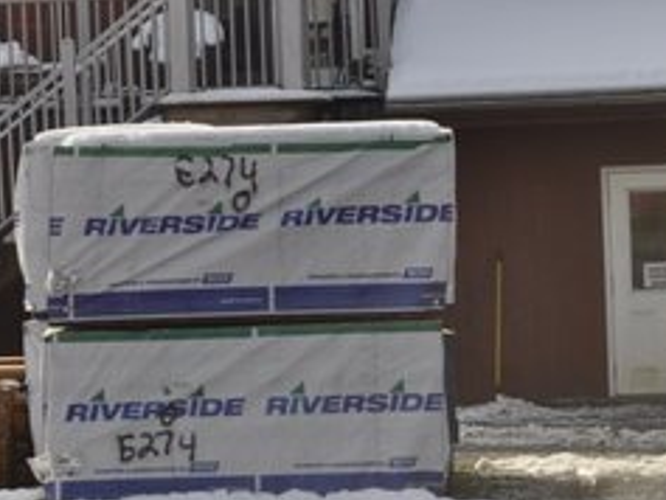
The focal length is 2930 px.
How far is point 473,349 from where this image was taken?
1046 inches

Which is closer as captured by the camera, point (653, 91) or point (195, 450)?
point (195, 450)

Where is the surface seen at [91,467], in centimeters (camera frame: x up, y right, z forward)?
(-133, -147, 1786)

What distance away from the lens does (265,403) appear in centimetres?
1785

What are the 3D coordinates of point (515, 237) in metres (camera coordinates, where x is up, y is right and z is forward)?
(0.11, 1.65, 26.65)

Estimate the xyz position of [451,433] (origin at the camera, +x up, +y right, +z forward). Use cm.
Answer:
(-115, 74, 1838)

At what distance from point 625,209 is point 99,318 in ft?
31.9

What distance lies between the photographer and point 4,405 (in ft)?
62.4

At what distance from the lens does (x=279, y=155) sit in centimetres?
1812

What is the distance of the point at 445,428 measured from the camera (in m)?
17.9

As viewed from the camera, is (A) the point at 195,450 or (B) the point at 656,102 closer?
(A) the point at 195,450

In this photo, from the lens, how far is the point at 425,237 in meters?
18.0

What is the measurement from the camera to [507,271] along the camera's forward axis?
26658 millimetres

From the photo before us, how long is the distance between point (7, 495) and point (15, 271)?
609 centimetres

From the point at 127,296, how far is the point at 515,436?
5.49 meters

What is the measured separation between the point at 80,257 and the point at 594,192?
962 centimetres

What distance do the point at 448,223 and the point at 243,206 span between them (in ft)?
4.16

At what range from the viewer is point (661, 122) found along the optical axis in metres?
26.6

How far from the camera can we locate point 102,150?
59.4 feet

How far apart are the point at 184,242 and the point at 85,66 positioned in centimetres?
711

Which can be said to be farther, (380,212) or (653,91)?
(653,91)
